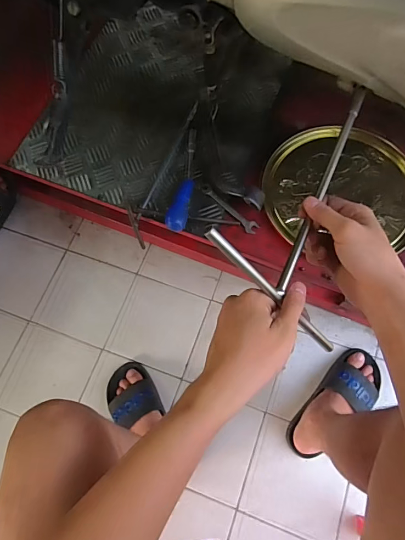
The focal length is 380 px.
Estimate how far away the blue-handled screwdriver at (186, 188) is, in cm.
64.3
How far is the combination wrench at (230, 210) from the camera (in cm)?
63.4
